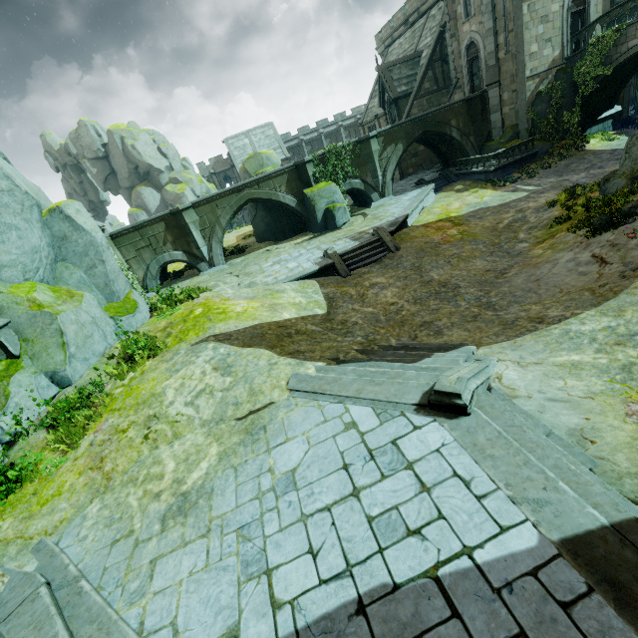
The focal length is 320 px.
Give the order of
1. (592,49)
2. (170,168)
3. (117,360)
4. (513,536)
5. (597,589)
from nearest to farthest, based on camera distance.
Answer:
(597,589) → (513,536) → (117,360) → (592,49) → (170,168)

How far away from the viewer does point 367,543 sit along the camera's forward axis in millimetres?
4309

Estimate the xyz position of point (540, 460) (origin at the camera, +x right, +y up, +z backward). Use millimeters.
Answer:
(3148, -2002, -4527)

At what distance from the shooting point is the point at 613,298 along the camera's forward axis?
7.80 metres

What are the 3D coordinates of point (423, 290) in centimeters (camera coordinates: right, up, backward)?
(402, 110, -1230)

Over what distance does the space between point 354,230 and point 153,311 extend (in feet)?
41.4

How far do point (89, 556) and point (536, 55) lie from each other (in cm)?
3415

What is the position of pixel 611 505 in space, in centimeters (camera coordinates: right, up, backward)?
(350, -223, -381)

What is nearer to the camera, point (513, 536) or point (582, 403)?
point (513, 536)

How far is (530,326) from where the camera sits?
27.7ft

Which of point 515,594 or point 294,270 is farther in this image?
point 294,270

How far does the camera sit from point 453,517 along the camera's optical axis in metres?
4.24

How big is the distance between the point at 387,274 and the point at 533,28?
22.2 meters

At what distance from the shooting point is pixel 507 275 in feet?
38.8

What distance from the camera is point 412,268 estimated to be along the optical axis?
14.3 m

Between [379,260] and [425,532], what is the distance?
13.7 metres

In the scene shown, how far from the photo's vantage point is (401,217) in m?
19.1

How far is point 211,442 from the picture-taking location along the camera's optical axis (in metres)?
7.19

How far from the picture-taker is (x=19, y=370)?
31.6ft

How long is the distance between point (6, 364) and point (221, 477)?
858 cm

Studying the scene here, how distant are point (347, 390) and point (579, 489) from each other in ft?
13.5

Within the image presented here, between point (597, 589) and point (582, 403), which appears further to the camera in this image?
point (582, 403)

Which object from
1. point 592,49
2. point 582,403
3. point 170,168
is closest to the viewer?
point 582,403
